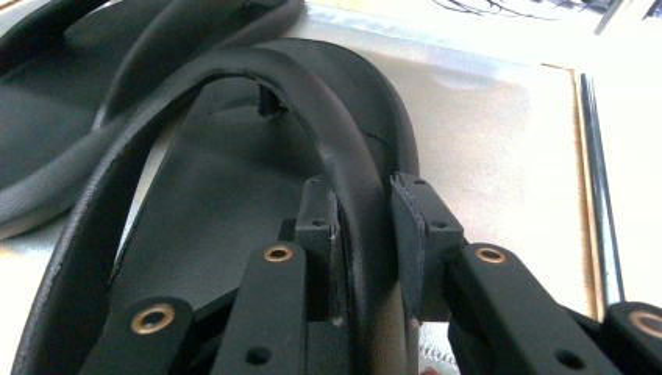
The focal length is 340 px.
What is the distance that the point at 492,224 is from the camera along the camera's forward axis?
16.8 cm

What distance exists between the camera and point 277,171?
0.15m

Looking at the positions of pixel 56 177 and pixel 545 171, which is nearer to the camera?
pixel 56 177

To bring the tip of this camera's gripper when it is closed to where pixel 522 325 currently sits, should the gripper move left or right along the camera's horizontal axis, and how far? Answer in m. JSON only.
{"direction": "right", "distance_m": 0.020}

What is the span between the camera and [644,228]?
0.558ft

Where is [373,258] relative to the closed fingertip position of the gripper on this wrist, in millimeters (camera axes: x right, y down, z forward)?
(2, 11, -28)

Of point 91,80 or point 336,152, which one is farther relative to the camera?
point 91,80

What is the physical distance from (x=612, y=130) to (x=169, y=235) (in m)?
0.26

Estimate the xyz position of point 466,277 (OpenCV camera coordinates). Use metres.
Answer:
(0.026, 0.017, 0.065)

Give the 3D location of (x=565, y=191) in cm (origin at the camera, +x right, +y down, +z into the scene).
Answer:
(12.8, 0.2, 18.3)

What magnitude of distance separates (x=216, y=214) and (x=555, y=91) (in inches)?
9.33

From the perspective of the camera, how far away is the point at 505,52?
0.26 meters

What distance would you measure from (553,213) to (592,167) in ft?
0.15

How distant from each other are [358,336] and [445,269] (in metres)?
0.03

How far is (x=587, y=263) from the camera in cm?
15.8

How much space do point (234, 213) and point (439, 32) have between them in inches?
8.87

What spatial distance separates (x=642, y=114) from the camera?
223mm

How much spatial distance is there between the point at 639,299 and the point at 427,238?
0.14m

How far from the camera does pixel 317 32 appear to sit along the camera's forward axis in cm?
27.5

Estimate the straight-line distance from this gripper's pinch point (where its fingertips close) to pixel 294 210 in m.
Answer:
0.04

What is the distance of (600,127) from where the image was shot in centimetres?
21.4

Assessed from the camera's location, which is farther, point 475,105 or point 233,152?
point 475,105

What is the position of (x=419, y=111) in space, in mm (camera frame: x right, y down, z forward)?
(57, -48, 218)

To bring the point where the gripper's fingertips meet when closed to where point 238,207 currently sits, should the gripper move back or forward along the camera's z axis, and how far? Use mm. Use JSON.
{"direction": "forward", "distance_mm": 35}

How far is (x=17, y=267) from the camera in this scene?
0.15 metres

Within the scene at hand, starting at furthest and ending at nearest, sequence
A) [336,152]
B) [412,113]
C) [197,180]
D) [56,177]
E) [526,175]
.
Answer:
[412,113] → [526,175] → [197,180] → [56,177] → [336,152]

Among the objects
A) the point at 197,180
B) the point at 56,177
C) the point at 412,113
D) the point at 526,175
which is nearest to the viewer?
the point at 56,177
